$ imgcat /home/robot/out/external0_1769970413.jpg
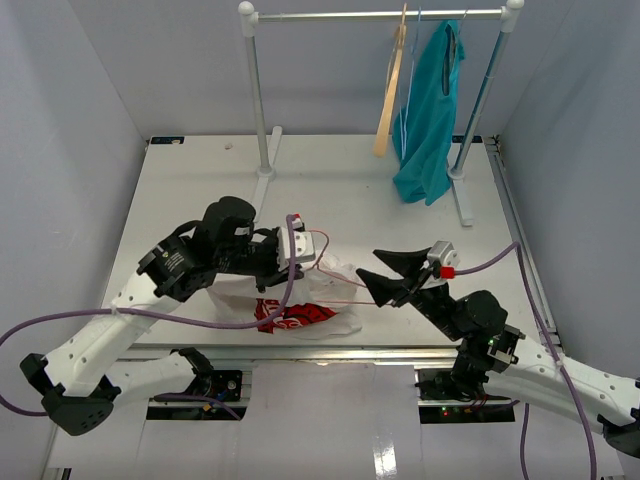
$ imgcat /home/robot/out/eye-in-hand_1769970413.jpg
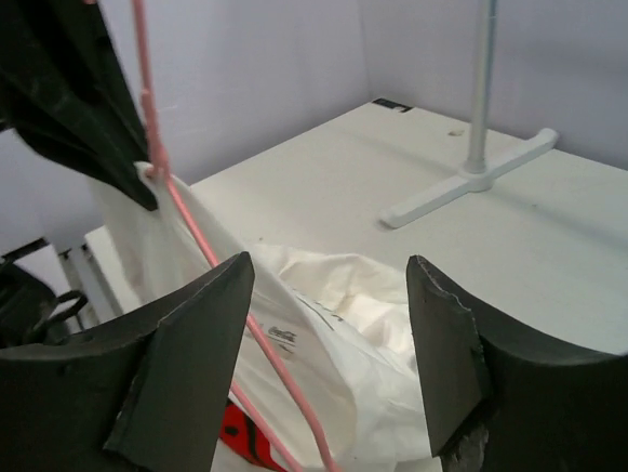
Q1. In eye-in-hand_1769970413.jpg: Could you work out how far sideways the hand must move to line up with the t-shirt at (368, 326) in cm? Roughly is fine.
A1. right: 3 cm

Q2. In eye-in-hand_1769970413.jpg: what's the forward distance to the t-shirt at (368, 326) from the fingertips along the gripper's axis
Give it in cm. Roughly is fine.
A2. ~9 cm

